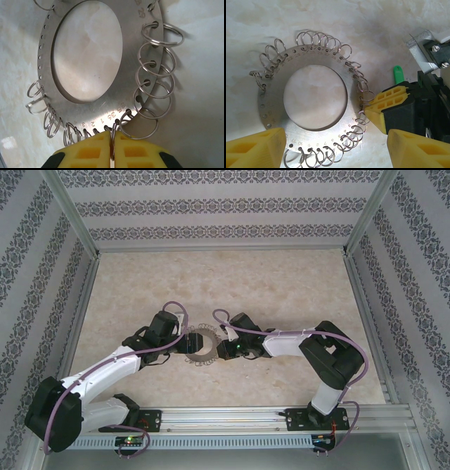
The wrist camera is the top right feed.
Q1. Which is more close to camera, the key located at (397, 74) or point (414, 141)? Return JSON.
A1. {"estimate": "point (414, 141)"}

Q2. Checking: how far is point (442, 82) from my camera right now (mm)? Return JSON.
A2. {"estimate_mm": 162}

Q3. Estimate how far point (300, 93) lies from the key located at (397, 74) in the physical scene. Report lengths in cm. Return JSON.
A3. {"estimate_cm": 17.6}

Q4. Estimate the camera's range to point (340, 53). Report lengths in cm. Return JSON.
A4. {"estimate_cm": 20.5}

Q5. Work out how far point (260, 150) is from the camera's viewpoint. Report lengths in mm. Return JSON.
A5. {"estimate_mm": 66}

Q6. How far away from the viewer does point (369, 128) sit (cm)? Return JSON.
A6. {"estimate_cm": 21.2}

